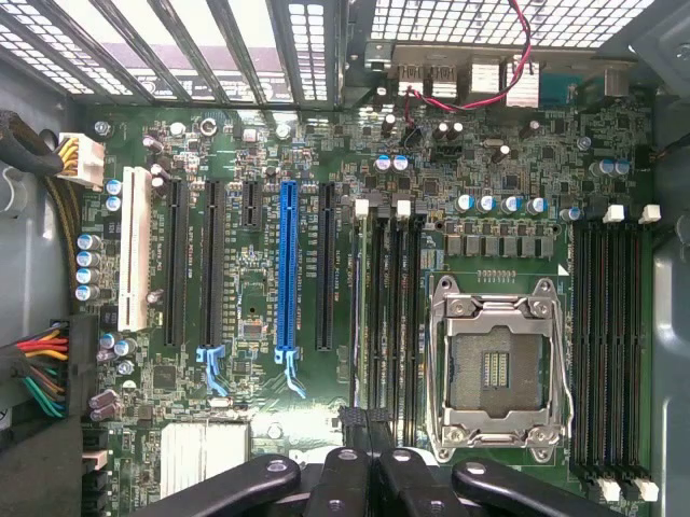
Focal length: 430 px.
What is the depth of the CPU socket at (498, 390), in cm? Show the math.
Real size ≈ 8.4 cm
Edge pixels: (498, 445), (500, 294)
Size in the image = sqrt((500 - 498)^2 + (445 - 294)^2) = 151 px
Distance = focal length * real size / size in the image = 430 * 8.4 / 151 = 23.9 cm
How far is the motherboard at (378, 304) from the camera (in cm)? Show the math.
Real size ≈ 32.1 cm
Edge pixels: (81, 304), (650, 304)
Size in the image = 650 - 81 = 569 px
Distance = focal length * real size / size in the image = 430 * 32.1 / 569 = 24.3 cm
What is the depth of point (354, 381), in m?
0.234
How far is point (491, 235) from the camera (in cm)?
23.9
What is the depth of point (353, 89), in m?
0.239
